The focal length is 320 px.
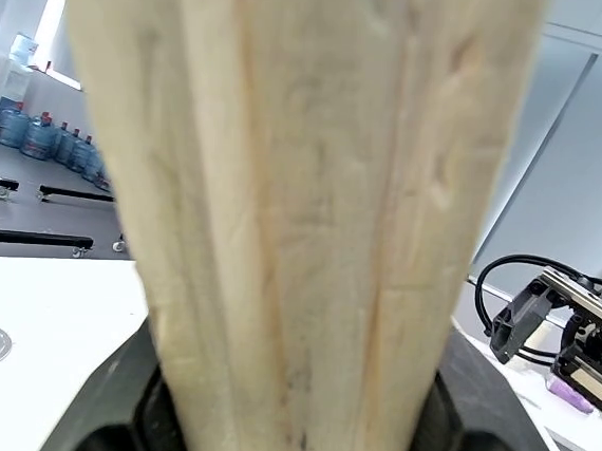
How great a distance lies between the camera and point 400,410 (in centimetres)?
5.6

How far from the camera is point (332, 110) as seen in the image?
4.2 cm

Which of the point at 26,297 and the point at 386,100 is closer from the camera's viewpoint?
the point at 386,100

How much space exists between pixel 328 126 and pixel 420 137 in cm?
1.2

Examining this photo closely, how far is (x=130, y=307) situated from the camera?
1.174ft

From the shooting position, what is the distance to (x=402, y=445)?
58 mm

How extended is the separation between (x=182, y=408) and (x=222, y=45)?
0.193 feet

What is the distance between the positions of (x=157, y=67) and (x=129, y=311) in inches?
14.55

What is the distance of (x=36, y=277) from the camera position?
0.33 m

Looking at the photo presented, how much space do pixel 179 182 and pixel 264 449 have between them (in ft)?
0.17

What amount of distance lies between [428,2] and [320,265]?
1.37 inches

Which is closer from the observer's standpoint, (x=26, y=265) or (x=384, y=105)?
(x=384, y=105)

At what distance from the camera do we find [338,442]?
0.188 feet

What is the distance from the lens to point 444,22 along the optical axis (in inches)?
1.58

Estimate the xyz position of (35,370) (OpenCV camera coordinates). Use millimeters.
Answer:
(-191, 104, 225)

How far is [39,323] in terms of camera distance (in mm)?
272

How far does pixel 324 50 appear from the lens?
41 millimetres

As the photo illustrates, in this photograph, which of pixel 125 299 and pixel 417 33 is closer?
pixel 417 33

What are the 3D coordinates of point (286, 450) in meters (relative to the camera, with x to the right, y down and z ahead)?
(-0.003, 0.043, 0.058)

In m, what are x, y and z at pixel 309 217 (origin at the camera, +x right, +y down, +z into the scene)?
(0.001, -0.001, 0.045)

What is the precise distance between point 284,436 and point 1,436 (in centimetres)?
21.7
